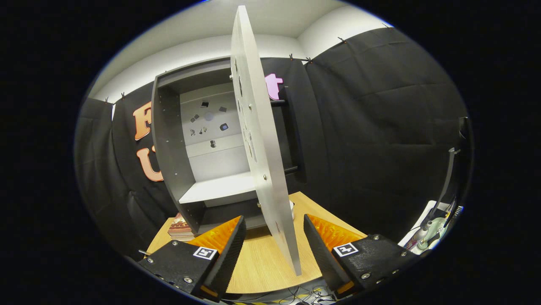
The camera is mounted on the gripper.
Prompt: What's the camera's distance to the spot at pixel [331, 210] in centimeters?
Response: About 96.4 centimetres.

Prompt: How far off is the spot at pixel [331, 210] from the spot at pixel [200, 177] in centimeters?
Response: ~100.5 centimetres

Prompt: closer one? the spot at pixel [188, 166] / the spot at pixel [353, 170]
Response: The spot at pixel [188, 166], by the look of it.

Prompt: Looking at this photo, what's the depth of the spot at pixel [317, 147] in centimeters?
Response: That's 85.6 centimetres.

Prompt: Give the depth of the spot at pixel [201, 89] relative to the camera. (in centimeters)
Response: 50.0 centimetres from the camera.

